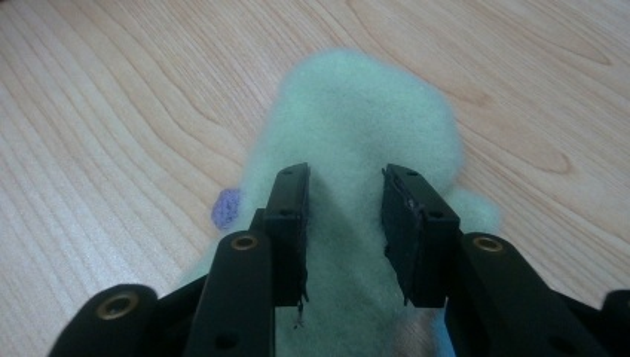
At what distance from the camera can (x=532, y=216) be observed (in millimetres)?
120

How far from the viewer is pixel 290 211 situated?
6.6cm

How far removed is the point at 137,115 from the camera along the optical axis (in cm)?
13.3

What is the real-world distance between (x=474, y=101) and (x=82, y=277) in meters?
0.17

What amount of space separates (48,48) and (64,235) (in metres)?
0.09

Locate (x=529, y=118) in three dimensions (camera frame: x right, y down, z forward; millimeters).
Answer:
(92, -26, 137)

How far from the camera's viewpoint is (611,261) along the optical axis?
4.50 inches

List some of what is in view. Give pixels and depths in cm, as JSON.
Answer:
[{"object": "mitten", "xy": [363, 112], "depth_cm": 9.8}]

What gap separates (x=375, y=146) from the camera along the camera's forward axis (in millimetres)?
95

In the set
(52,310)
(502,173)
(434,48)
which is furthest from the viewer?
(434,48)

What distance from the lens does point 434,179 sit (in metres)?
0.09

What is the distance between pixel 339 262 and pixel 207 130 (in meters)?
0.08

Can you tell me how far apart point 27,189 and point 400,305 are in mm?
137

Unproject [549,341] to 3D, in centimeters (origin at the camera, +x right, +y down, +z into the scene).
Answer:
(3.5, 2.4, 4.8)

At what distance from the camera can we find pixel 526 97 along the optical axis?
141mm

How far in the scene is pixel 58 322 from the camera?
103mm

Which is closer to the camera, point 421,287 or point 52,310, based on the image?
point 421,287

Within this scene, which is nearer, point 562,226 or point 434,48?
point 562,226
